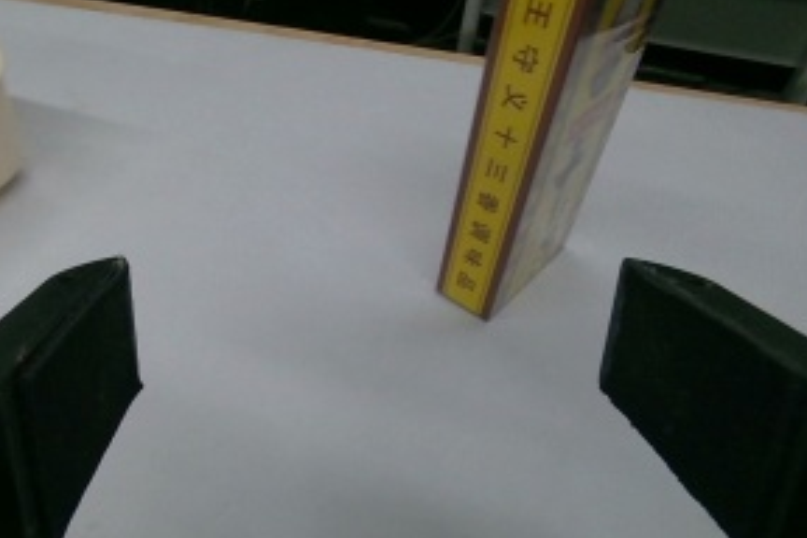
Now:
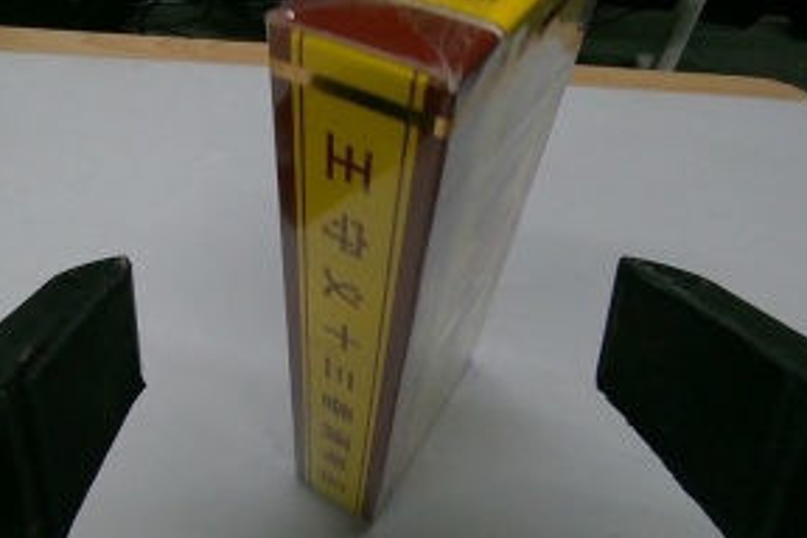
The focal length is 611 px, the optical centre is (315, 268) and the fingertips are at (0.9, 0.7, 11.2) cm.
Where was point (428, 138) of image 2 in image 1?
out of view
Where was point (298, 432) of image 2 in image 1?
[450, 238]
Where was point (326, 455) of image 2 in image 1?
[468, 254]
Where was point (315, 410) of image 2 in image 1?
[470, 211]
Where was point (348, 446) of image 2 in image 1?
[487, 241]
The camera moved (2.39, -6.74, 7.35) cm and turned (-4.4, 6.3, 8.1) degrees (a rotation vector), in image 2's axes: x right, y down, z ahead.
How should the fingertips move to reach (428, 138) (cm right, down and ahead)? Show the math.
Match in image 1: out of view, so can't triangulate
Depth by eye ≈ 6.6 cm
Right of the camera = (x - centre x) * depth / focal length = (428 - 315) * 6.6 / 611 = 1.2 cm
Down from the camera = (y - centre y) * depth / focal length = (138 - 268) * 6.6 / 611 = -1.4 cm
Offset = (right, down, depth) - fingertips = (1.2, -1.4, 6.6) - (0.9, 0.7, 11.2) = (0.3, -2.1, -4.6) cm
If I closed now, would that point be between the fingertips? no
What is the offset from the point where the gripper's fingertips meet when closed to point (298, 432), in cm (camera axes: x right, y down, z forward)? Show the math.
Match in image 1: (450, 238)
Lens distortion: small
Without the rotation = (450, 238) rotated by (4.4, -6.3, -8.1) degrees = (373, 178)
Parallax in y = 178 - 432 = -254 px
Pixels from centre = 178 - 268 = -90 px
Depth = (focal length * move down - pixels from centre * move ahead) / parallax = (611 * (-6.74) - (-90) * 7.35) / (-254) = (-4118.14 - (-661.5)) / (-254) = -3456.64 / (-254) = 13.6 cm
Right of the camera = (x - centre x) * depth / focal length = (298 - 315) * 13.6 / 611 = -0.4 cm
Down from the camera = (y - centre y) * depth / focal length = (432 - 268) * 13.6 / 611 = 3.7 cm
Offset = (right, down, depth) - fingertips = (-0.4, 3.7, 13.6) - (0.9, 0.7, 11.2) = (-1.3, 3.0, 2.4) cm
If I closed now, would that point be between the fingertips? no
